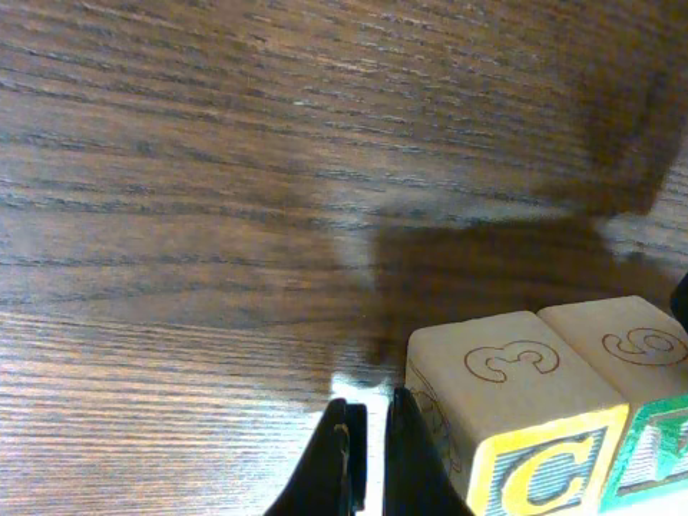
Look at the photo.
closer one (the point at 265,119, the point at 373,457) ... The point at 265,119
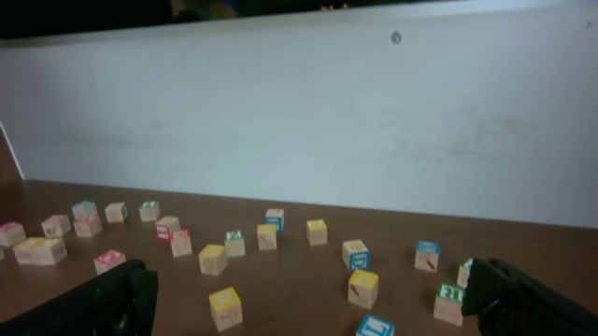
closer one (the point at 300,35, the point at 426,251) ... The point at 426,251
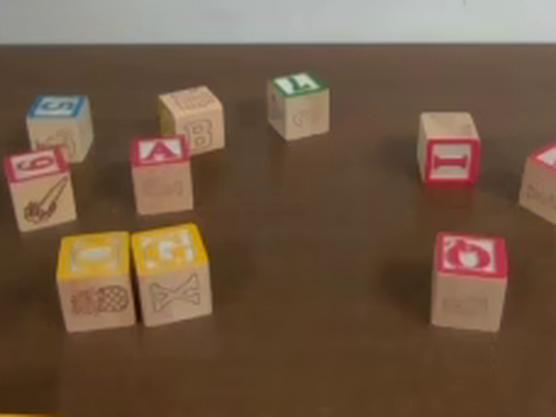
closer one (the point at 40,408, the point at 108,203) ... The point at 40,408
